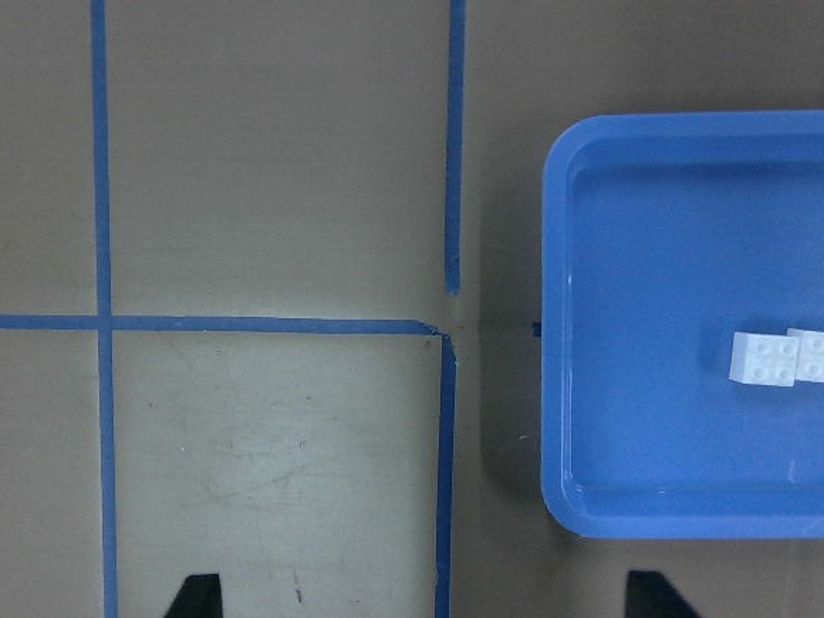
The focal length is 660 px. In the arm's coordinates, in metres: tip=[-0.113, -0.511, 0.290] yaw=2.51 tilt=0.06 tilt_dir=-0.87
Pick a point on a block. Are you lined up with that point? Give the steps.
Block: pixel (765, 358)
Going straight down, the gripper lands at: (419, 387)
Offset right in the picture ≈ 0.220 m
Offset up in the picture ≈ 0.023 m
Picture right, in the arm's axes = (cos(yaw), sin(yaw)) = (cos(2.51), sin(2.51)) = (-0.807, 0.590)
Picture up, in the arm's axes = (-sin(yaw), cos(yaw)) = (-0.590, -0.807)
Move = offset right * picture right + offset up * picture up = 0.220 * (-0.807, 0.590) + 0.023 * (-0.590, -0.807) = (-0.191, 0.111) m
Target = tip + move = (-0.113, -0.511) + (-0.191, 0.111) = (-0.304, -0.400) m
Length of the move = sqrt((-0.191)^2 + 0.111^2) = 0.221 m
Lined up (within 0.02 m)? 0.221 >= 0.02, so no
